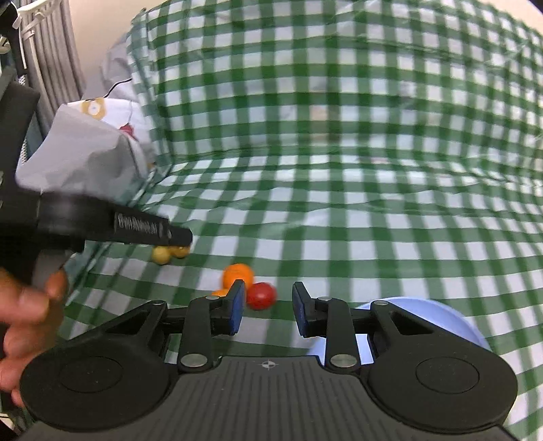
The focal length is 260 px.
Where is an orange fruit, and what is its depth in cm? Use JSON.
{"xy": [236, 271], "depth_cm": 28.0}
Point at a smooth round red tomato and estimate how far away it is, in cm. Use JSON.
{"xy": [261, 294], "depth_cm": 26.3}
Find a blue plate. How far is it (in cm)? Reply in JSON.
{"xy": [432, 311], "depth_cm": 21.1}
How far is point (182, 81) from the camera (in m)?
0.446
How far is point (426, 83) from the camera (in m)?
0.371
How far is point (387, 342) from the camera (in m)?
0.064
